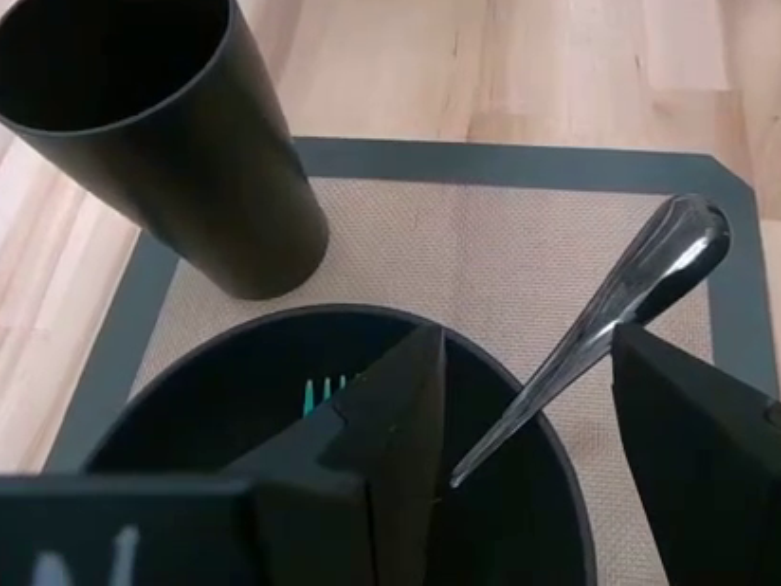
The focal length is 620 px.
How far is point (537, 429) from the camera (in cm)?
16.9
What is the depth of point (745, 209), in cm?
28.6
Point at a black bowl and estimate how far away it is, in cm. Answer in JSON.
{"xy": [220, 402], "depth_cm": 19.1}
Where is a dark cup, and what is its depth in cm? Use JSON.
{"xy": [124, 80], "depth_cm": 21.7}
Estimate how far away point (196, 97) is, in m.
0.17
